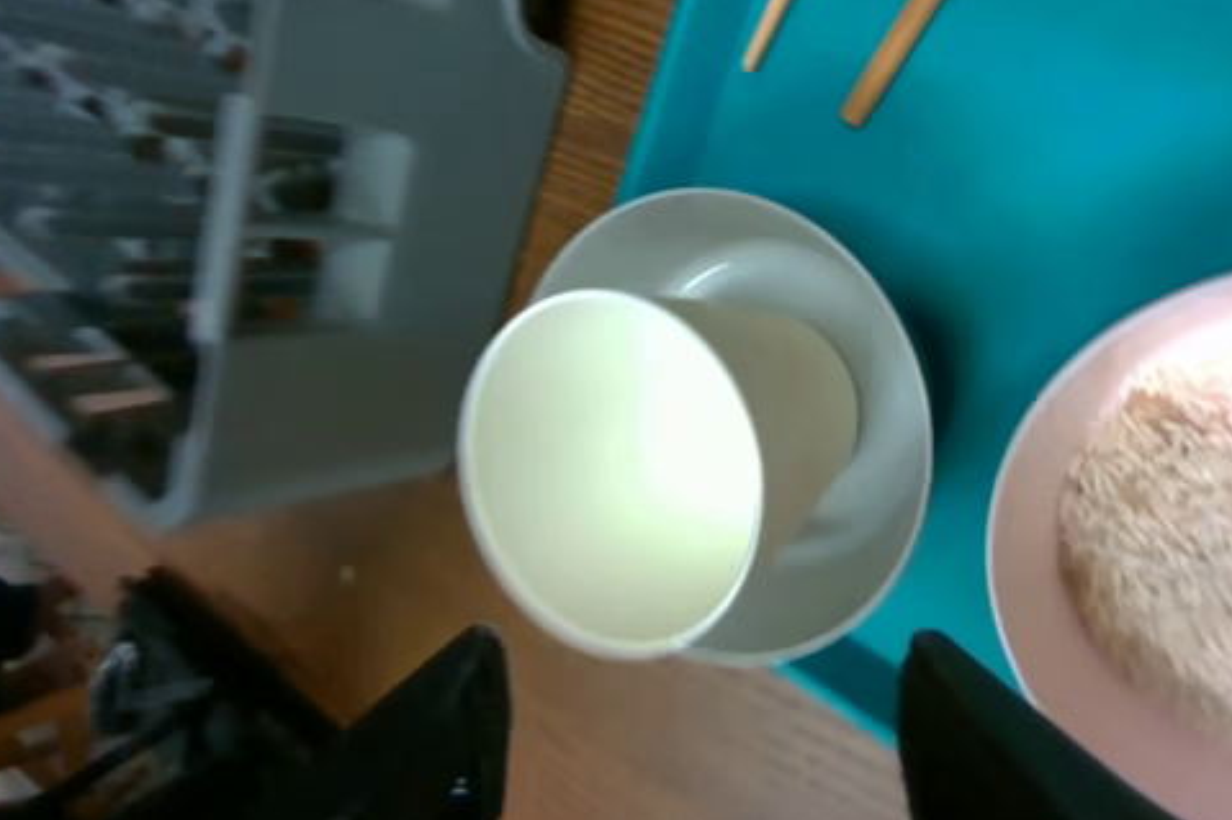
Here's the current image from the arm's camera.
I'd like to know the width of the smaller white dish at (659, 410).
Roughly 8.0 cm.

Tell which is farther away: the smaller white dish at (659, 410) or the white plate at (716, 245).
The white plate.

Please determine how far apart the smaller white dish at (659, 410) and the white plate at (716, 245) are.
Roughly 7.8 cm.

